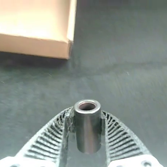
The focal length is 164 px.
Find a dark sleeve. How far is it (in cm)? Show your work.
Pixel: (86, 126)
Opposite edges: (87, 99), (88, 154)
Size in pixels = sqrt((88 - 87)**2 + (154 - 99)**2) = 55 px
Physical size ~ 4.2 cm
Depth = focal length * physical size / size in pixels = 164 * 4.2 / 55 = 12.5 cm
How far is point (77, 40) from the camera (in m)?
0.272
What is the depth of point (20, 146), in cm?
18.5
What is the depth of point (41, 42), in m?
0.216
